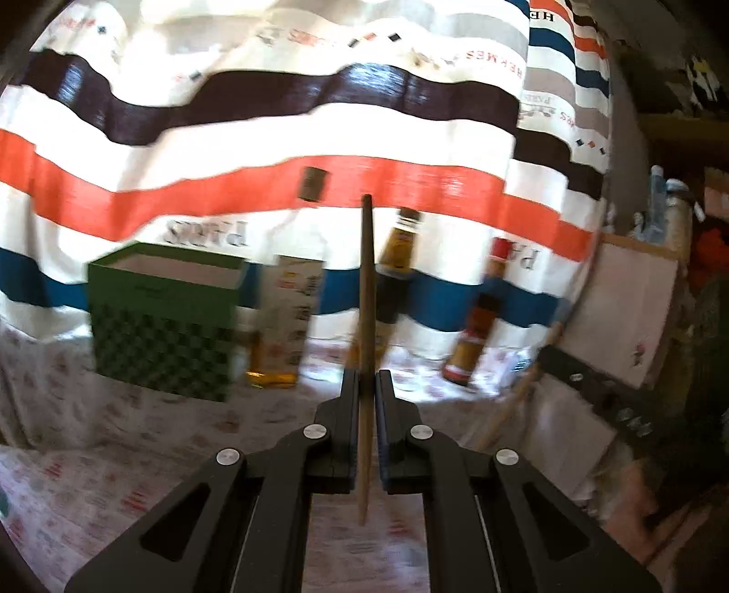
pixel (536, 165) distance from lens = 0.352 meters
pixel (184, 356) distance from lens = 0.236 meters
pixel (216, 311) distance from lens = 0.232 meters
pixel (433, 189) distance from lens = 0.327 meters
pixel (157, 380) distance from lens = 0.234 meters
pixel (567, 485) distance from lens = 0.317 meters
